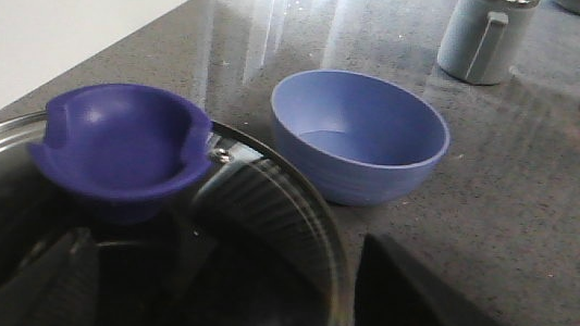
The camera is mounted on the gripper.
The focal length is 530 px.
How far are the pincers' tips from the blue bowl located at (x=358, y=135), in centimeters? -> 42.1 cm
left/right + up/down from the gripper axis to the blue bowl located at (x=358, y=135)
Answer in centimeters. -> right: 12.7 cm; down: 12.7 cm
